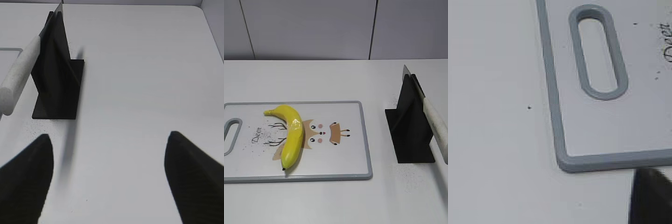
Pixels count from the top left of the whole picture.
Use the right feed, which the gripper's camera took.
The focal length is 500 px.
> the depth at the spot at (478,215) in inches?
14.2
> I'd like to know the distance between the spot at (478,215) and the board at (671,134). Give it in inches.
6.2
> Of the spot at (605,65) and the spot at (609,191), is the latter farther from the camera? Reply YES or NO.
NO
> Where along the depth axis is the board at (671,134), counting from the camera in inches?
15.6
